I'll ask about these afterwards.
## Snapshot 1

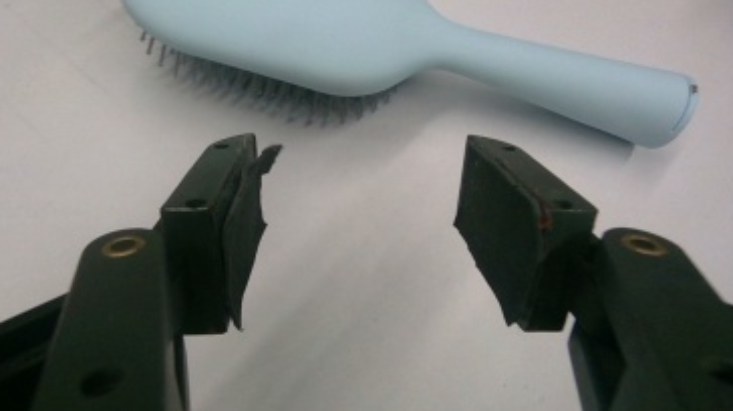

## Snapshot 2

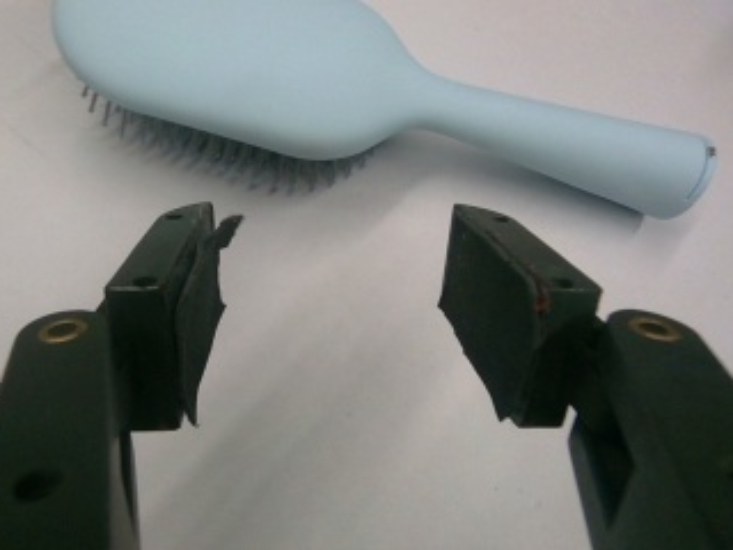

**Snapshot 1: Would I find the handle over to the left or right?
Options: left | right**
right

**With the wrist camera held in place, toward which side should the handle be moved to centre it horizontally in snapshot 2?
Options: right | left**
left

